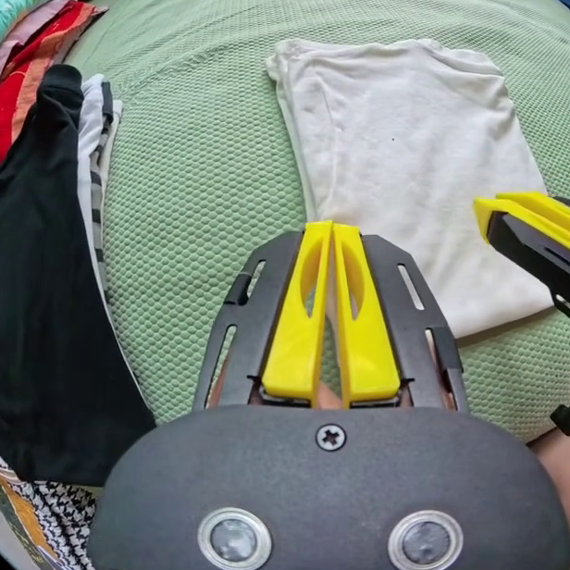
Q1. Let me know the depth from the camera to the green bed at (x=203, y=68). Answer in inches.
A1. 9.4 inches

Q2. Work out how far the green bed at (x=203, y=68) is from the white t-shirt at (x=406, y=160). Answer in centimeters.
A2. 26.5 centimeters

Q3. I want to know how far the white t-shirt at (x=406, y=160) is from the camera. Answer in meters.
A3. 0.190 meters

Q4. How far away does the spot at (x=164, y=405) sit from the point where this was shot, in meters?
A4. 0.209 meters

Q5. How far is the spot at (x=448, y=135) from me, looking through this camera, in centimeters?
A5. 18.6 centimeters

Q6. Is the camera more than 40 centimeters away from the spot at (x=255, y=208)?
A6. no

